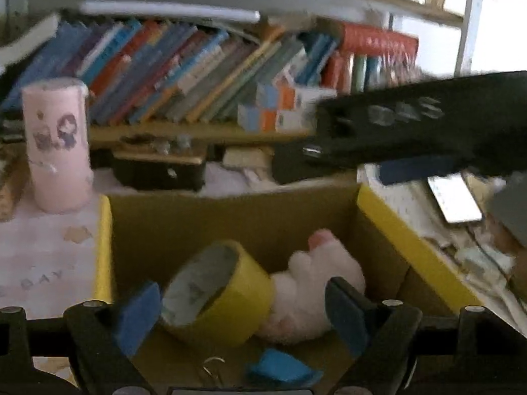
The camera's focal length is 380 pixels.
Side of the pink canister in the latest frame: left.
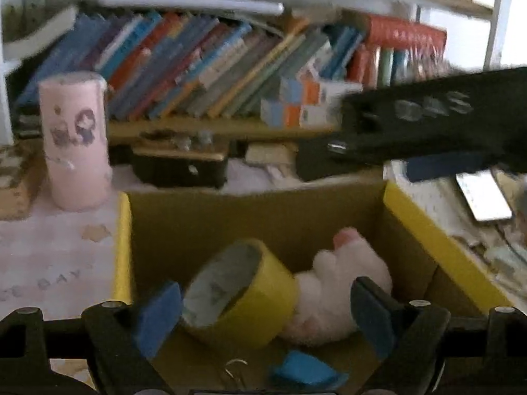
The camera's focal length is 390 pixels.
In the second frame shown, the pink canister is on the left.
